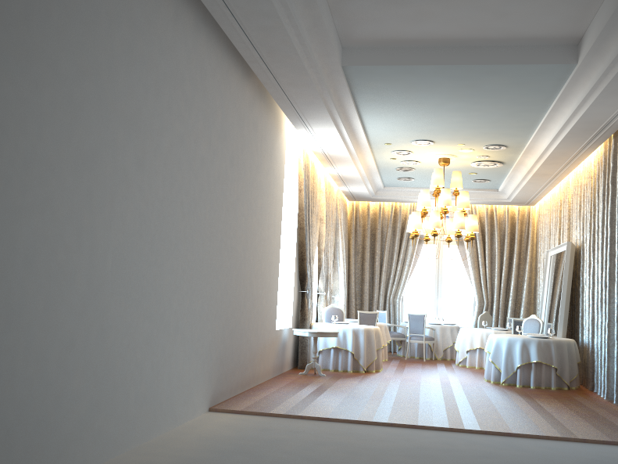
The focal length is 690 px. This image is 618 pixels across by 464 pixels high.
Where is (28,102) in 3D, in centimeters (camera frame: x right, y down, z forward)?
(-170, -78, 418)

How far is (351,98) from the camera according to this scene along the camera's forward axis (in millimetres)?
10191

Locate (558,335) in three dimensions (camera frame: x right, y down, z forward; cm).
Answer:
(461, 191, 1286)

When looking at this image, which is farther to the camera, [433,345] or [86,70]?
[433,345]

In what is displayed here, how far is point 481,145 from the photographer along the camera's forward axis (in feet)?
42.5

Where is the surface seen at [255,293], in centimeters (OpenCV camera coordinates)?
(-76, 88, 997)

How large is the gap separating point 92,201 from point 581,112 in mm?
7291

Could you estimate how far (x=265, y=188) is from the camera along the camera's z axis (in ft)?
33.9

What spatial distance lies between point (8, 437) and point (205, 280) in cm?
367

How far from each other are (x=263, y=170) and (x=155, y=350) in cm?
441

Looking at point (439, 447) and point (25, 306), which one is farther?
point (439, 447)

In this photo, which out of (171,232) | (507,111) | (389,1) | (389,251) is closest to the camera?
(171,232)

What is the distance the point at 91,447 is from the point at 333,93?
6188 millimetres

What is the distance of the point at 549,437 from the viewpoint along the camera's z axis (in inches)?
289

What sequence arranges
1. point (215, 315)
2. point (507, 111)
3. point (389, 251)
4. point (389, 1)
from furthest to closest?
point (389, 251)
point (507, 111)
point (215, 315)
point (389, 1)

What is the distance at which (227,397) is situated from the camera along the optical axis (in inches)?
343

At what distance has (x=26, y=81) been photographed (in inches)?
164

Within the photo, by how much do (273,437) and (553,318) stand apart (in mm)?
8954

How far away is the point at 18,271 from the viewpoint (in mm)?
4143

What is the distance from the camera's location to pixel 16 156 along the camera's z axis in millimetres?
4080

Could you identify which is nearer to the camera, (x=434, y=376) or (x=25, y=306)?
(x=25, y=306)

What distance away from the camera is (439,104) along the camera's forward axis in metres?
10.5

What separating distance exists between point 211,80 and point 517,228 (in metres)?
12.8
